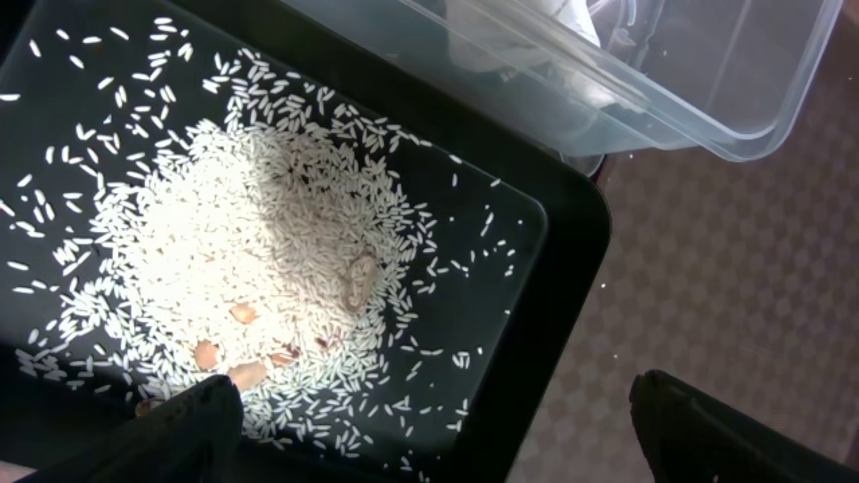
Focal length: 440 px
Compared with the fingertips, the black tray at (x=263, y=24) sits off to the side by seven centimetres to the left.
Only counting the approach direction, the black tray at (x=263, y=24) is forward of the fingertip plane by thirteen centimetres.
